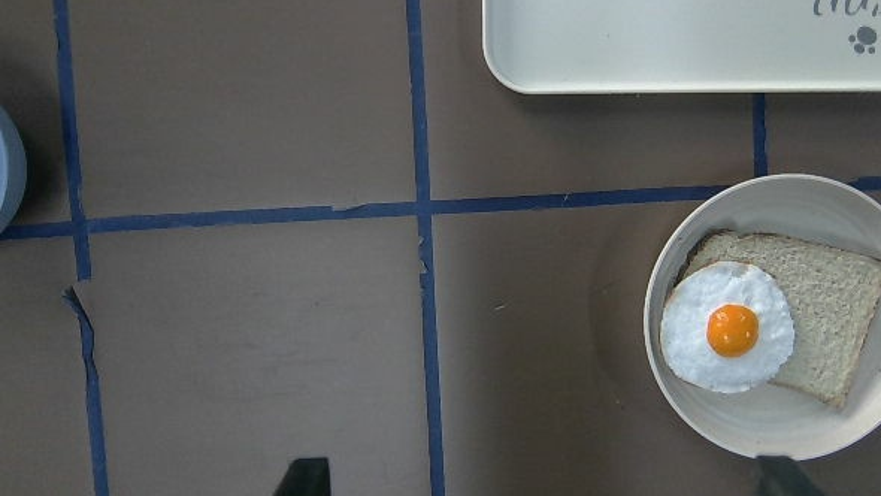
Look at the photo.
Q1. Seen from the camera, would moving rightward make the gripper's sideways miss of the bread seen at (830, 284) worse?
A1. no

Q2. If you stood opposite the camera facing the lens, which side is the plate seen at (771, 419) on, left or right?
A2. left

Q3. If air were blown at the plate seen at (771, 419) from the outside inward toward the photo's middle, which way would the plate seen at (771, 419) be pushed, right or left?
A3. left

